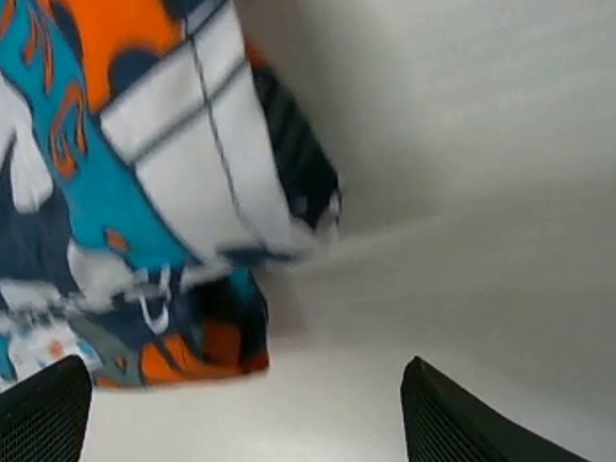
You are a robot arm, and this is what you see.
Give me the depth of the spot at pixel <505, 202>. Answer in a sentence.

The image puts the spot at pixel <505, 202> at a depth of 0.149 m.

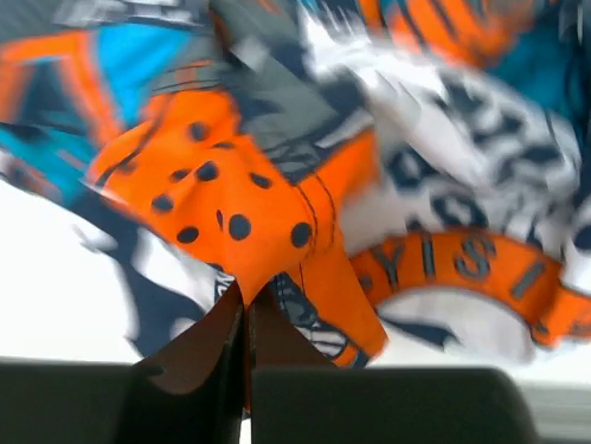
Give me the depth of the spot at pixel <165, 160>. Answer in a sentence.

The image puts the spot at pixel <165, 160> at a depth of 0.146 m.

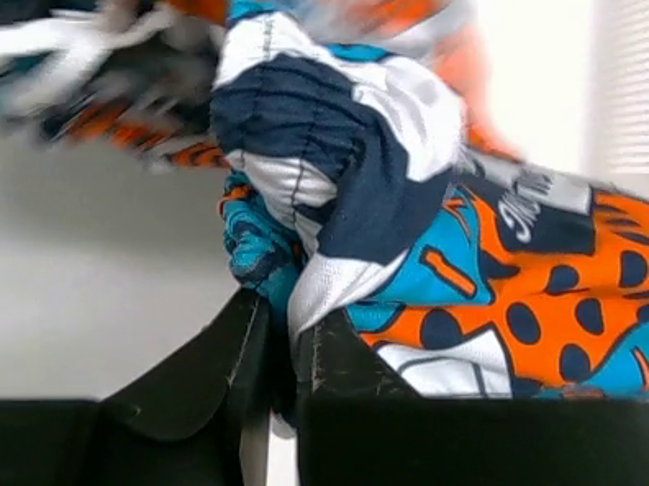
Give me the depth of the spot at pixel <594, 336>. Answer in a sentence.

The image puts the spot at pixel <594, 336> at a depth of 0.185 m.

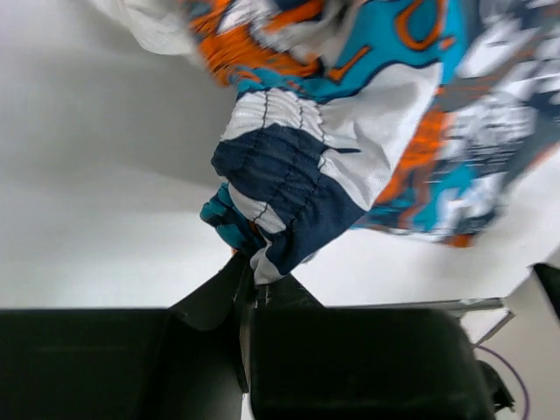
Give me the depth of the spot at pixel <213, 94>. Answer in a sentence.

The image puts the spot at pixel <213, 94> at a depth of 0.211 m.

